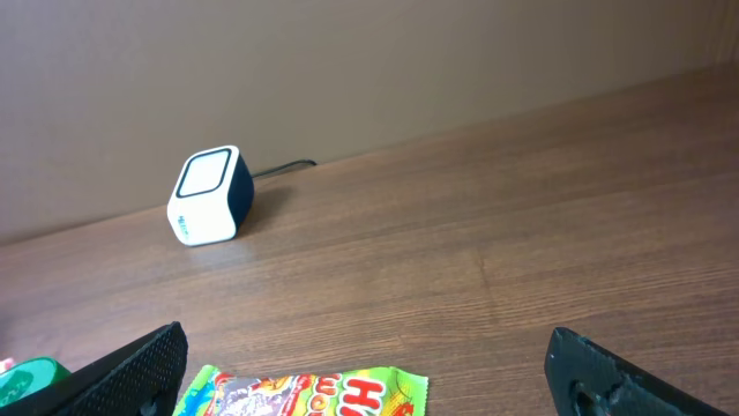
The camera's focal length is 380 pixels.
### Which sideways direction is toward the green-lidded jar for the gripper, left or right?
left

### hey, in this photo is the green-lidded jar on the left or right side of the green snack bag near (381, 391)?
left

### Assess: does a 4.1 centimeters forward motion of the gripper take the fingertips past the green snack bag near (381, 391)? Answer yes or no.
No

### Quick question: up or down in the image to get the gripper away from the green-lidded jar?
up

